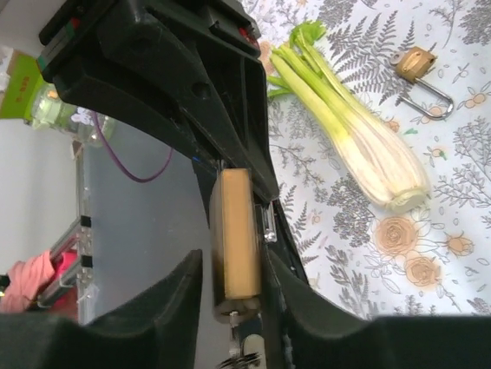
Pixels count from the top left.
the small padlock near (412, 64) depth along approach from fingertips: 25.9cm.
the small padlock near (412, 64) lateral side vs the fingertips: Right.
